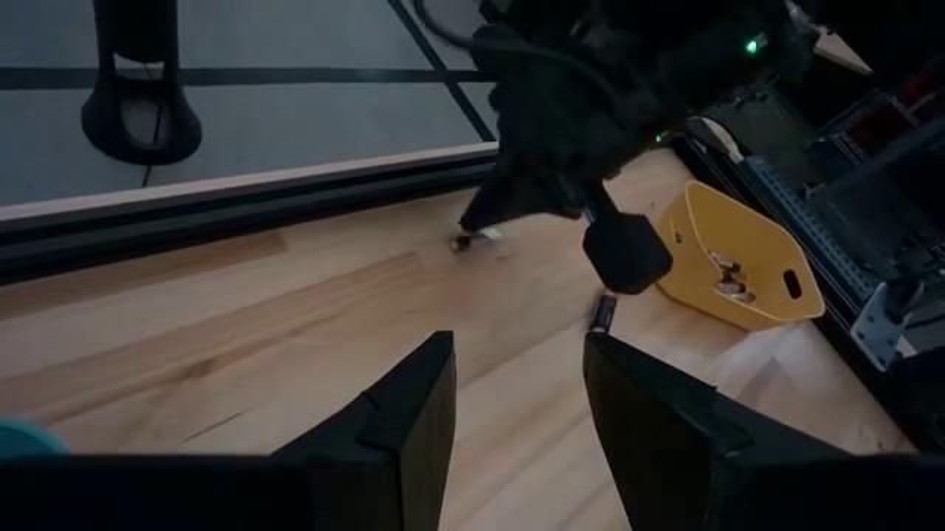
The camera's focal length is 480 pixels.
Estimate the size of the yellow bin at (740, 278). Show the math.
Real span ≈ 16.0 cm
Edge pixels: (658, 225), (823, 308)
Span in pixels = √((823 − 658)² + (308 − 225)²) = 185 px
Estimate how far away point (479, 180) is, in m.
0.377
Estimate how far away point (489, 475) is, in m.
0.260
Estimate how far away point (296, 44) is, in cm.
163.2
